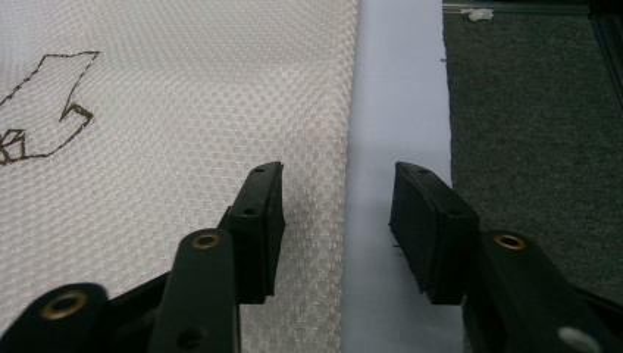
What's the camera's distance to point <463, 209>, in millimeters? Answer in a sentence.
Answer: From the lens, point <463, 209> is about 73 millimeters away.
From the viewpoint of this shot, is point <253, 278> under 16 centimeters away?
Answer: Yep.
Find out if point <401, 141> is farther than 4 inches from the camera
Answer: Yep.
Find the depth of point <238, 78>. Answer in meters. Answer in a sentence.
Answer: Point <238, 78> sits 0.164 meters from the camera.
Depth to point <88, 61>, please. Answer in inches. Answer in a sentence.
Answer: In camera coordinates, point <88, 61> has a depth of 7.2 inches.
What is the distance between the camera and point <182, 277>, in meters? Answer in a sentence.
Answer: The distance from the camera to point <182, 277> is 0.059 meters.
